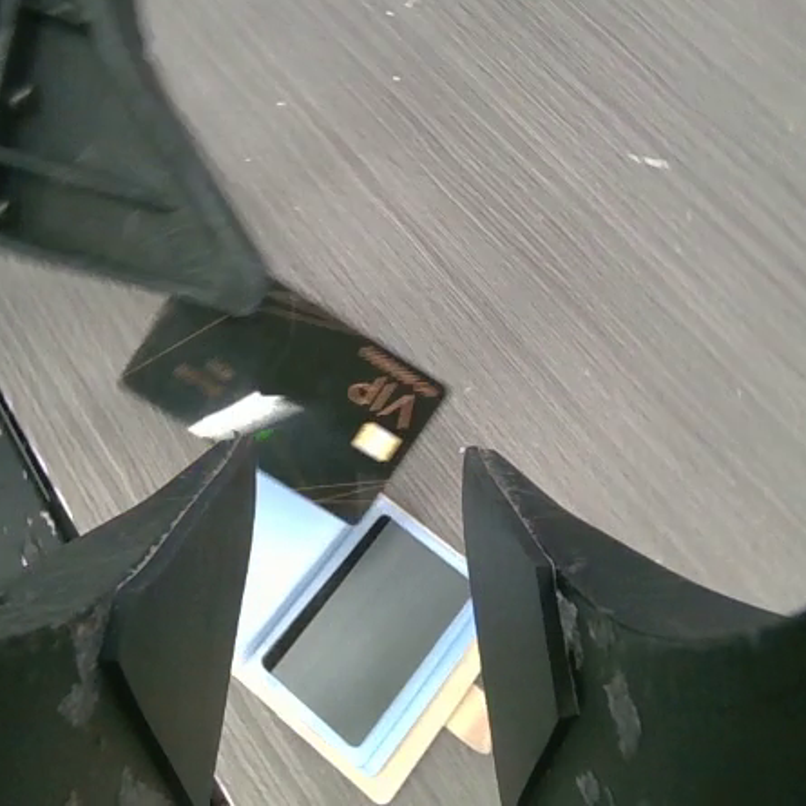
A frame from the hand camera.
remaining TCP advance to the dark credit card ... 62 mm
left/right shift for the dark credit card ... left 24 mm
